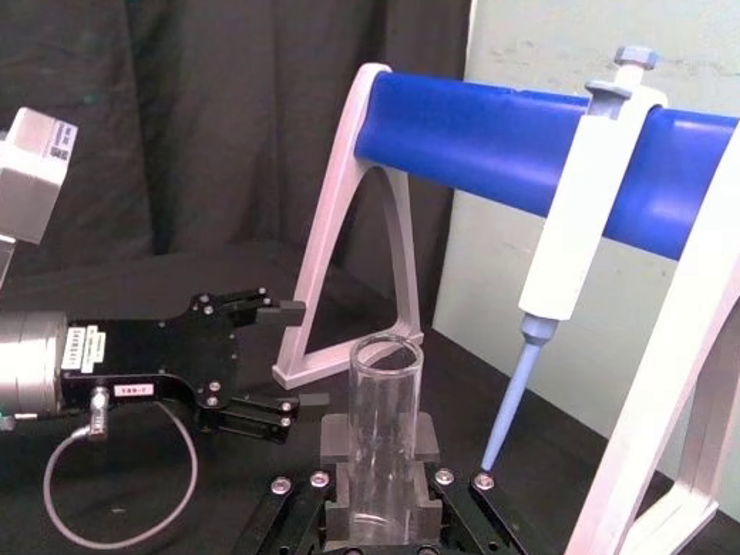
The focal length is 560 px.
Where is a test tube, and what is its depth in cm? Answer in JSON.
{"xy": [380, 352], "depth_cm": 14.0}
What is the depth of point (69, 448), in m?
0.420
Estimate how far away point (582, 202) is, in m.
0.272
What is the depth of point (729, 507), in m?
0.694
